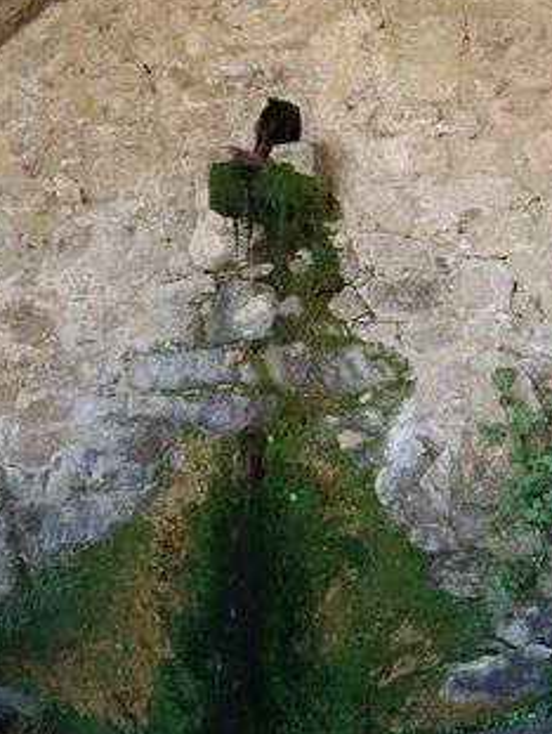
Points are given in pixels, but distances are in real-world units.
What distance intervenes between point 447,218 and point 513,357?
429mm

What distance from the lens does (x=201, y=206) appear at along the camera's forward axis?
15.6ft

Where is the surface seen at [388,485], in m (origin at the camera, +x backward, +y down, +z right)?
(-4.40, 0.31, 0.29)

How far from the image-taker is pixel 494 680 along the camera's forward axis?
410 centimetres

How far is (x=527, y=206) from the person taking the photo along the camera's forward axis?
435 cm

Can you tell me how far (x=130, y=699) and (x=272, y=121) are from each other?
1.67 metres

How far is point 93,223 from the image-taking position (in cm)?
488

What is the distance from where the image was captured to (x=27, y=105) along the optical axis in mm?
4993

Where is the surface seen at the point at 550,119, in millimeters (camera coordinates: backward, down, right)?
(-4354, -655, 726)

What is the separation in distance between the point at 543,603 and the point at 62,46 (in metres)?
2.19

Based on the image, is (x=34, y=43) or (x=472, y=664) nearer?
(x=472, y=664)

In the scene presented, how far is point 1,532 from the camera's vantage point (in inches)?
190

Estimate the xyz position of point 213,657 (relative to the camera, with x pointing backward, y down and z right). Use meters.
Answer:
(-4.50, 0.78, -0.17)

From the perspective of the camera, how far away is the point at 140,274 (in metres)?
4.81

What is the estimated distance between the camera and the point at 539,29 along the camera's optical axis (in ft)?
14.4

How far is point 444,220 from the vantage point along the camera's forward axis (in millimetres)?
4451

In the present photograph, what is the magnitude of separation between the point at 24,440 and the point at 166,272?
25.6 inches

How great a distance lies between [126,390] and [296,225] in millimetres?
695
